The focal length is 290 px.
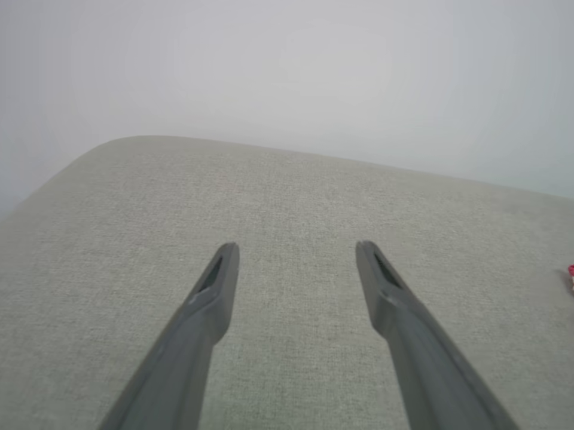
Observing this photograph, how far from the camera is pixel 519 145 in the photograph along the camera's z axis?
0.554 metres

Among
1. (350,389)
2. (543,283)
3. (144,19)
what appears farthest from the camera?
(144,19)

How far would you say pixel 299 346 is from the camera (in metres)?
0.195

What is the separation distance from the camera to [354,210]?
12.12 inches

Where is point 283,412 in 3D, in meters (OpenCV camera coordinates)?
(-0.003, 0.112, 0.166)

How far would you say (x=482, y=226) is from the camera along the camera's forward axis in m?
0.304

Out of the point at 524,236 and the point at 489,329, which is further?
the point at 524,236

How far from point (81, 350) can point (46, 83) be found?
0.549 metres

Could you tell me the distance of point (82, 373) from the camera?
0.561 ft

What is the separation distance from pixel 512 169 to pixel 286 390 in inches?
25.90

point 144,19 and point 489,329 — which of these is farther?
point 144,19

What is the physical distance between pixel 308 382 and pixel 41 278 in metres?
0.205

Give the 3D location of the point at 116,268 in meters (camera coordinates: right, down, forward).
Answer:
(-0.132, 0.041, 0.228)

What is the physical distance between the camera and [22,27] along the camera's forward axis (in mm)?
455

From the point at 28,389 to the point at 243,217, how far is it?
0.186 metres

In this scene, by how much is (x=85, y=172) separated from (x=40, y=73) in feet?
1.102

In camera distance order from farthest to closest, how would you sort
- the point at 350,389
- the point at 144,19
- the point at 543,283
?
the point at 144,19 > the point at 543,283 > the point at 350,389

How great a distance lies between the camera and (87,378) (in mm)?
169

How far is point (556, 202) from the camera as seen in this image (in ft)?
1.195

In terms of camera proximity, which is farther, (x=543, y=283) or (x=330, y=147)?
(x=330, y=147)

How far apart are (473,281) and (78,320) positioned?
0.302 meters

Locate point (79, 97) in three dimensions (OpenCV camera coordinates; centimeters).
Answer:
(-37.8, -21.4, 52.5)

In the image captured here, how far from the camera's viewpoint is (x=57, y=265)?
227 mm
